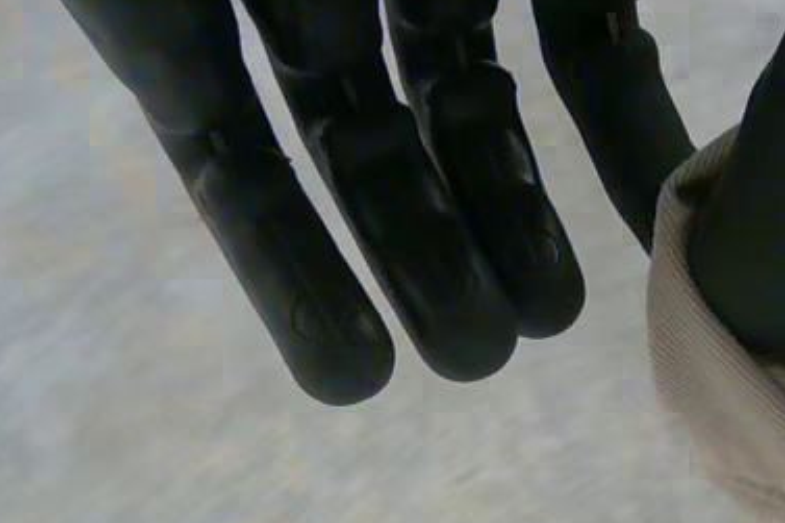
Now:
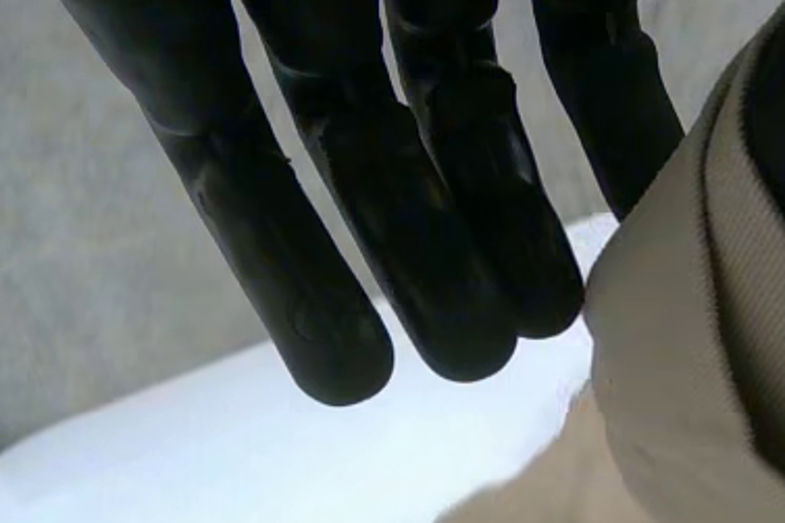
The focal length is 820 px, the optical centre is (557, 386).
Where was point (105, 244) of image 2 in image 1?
out of view
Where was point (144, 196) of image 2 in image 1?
out of view
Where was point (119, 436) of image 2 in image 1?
out of view
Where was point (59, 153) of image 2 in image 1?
out of view
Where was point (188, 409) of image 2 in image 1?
out of view
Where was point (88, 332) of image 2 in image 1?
out of view
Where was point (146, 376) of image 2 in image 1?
out of view
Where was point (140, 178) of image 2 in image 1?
out of view
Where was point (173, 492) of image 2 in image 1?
out of view
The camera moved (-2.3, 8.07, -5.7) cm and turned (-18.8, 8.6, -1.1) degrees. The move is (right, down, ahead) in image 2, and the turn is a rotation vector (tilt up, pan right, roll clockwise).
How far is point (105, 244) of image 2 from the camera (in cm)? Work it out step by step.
In image 1: out of view, so can't triangulate
Depth by eye: about 65.0 cm
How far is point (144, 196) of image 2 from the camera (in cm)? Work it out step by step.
In image 1: out of view, so can't triangulate
Depth by eye: about 64.5 cm
